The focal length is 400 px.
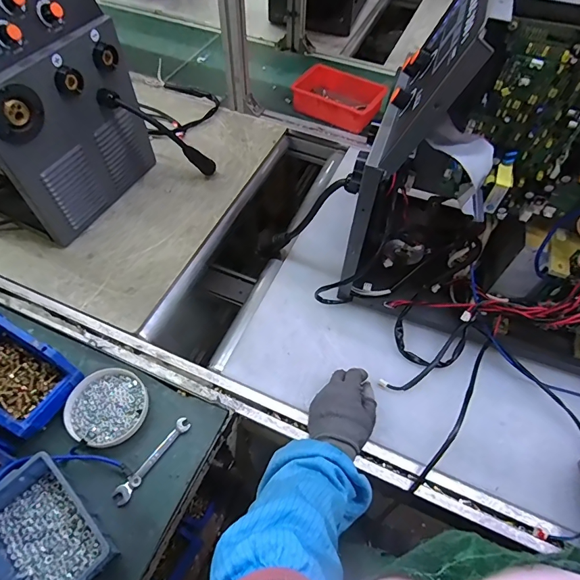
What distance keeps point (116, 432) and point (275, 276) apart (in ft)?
1.161

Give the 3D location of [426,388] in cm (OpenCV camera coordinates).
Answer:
(20.2, 14.6, 58.9)

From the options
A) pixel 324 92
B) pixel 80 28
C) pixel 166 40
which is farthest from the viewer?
pixel 166 40

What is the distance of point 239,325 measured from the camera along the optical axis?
2.199 feet

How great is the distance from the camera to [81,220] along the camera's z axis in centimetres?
73.0

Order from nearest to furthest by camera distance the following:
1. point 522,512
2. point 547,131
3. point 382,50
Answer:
point 547,131
point 522,512
point 382,50

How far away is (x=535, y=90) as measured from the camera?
1.333ft

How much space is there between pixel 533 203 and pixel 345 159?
440 millimetres

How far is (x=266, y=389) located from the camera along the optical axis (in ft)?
1.955

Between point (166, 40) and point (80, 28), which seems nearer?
point (80, 28)

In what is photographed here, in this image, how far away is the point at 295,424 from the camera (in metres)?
0.566

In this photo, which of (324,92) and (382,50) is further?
(382,50)

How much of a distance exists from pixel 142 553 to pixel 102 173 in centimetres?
60.8

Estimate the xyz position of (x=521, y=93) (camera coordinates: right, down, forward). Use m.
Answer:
(0.241, -0.204, 0.412)

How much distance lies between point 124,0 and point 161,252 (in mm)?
1029

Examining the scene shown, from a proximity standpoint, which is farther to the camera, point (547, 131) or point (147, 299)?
point (147, 299)

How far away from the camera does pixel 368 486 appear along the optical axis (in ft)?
1.469

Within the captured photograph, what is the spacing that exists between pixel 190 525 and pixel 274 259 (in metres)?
0.547

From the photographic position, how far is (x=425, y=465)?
0.539 m

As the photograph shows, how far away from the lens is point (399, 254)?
0.667m

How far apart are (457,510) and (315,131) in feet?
2.611

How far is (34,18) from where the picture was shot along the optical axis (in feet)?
1.773

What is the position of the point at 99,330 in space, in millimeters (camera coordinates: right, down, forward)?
(-308, 65, 638)
